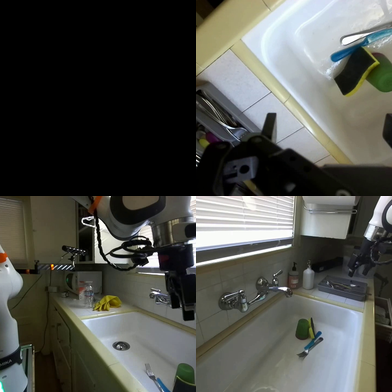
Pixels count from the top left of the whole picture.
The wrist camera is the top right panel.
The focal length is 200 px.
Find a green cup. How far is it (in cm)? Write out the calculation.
Location: (385, 75)
Endpoints: (372, 85), (391, 63)
Span in the image = sqrt((391 - 372)^2 + (85 - 63)^2) = 29 px
Actual span ≈ 6.6 cm
Distance = focal length * actual span / span in the image = 200 * 6.6 / 29 = 45.5 cm
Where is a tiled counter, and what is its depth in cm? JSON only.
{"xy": [235, 73], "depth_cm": 36.2}
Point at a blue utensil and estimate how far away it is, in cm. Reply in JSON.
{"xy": [346, 53], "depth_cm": 52.0}
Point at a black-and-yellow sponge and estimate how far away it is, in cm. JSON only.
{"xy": [356, 71], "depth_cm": 49.9}
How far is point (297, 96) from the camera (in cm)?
41.7
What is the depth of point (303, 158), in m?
0.091
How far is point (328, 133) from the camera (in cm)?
46.9
